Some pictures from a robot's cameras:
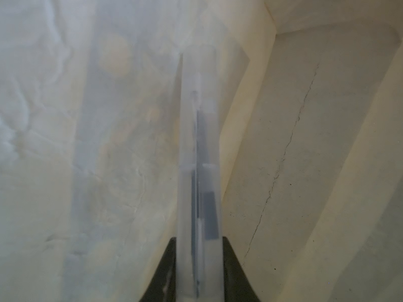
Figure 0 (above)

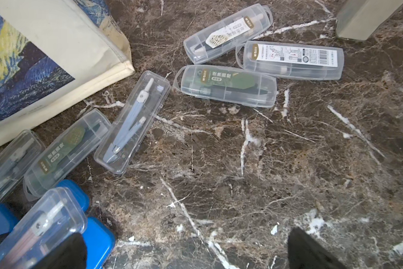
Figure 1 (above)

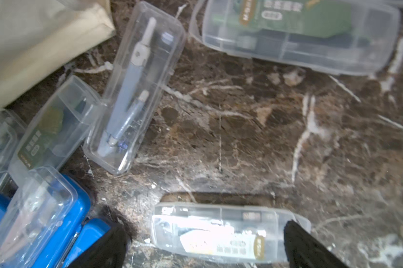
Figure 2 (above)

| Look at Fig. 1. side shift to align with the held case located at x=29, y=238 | left: 5.7 inches |
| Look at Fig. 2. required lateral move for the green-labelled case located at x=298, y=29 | right |
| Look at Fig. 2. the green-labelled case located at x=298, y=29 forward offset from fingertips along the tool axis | 2.7 inches |
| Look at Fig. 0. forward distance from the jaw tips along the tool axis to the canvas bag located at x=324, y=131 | 4.8 inches |
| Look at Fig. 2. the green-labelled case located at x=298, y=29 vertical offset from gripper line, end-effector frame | up: 4.0 inches |
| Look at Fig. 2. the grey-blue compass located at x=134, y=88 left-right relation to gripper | left |
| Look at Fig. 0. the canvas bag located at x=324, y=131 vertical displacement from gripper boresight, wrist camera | up: 0.7 inches |
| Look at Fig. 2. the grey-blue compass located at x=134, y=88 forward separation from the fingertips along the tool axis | 3.3 inches |
